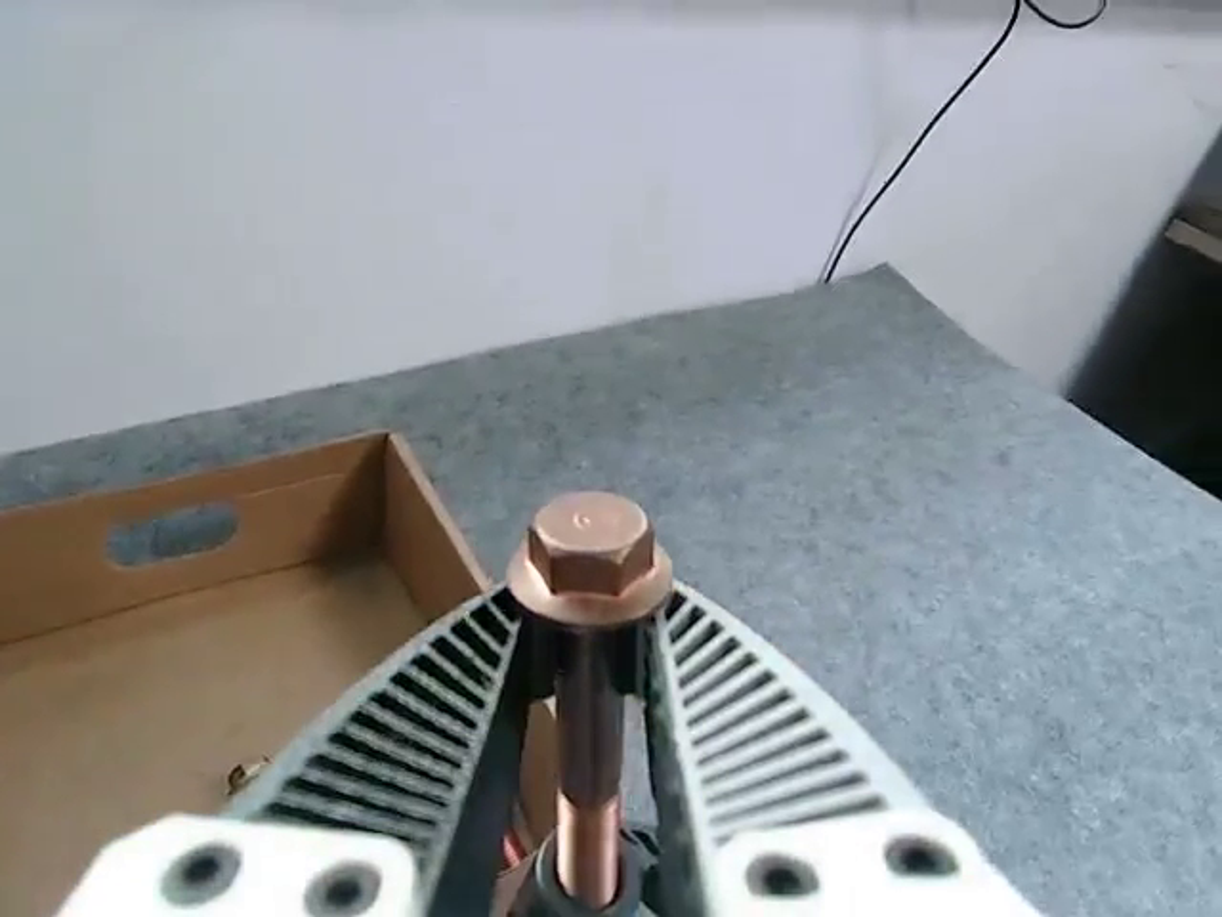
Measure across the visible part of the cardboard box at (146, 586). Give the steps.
Real size ≈ 11.4 cm
Endpoints: (90, 495), (252, 756)
Size in pixels = √((252 - 90)² + (756 - 495)²) = 307 px
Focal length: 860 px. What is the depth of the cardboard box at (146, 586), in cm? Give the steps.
Distance = focal length × real size / size in pixels = 860 × 11.4 / 307 = 31.9 cm
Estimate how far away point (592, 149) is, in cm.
51.1
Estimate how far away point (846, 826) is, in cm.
7.6
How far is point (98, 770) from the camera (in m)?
0.306
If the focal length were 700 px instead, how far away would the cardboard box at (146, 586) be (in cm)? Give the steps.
Distance = focal length × real size / size in pixels = 700 × 11.4 / 307 = 26.0 cm
